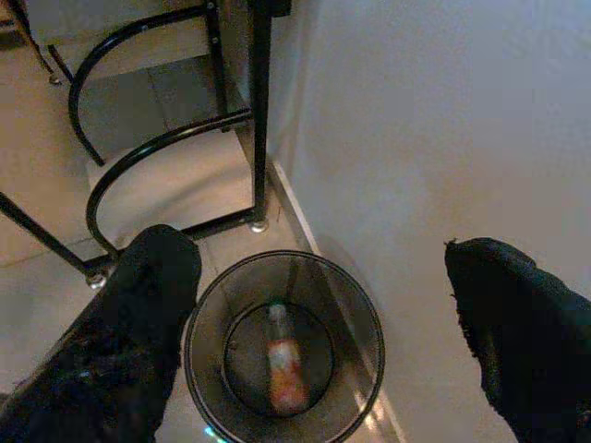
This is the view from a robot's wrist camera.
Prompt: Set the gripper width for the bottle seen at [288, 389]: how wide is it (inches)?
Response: 2.2

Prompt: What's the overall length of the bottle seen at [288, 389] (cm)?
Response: 18.7

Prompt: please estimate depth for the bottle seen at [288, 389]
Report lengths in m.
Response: 0.644

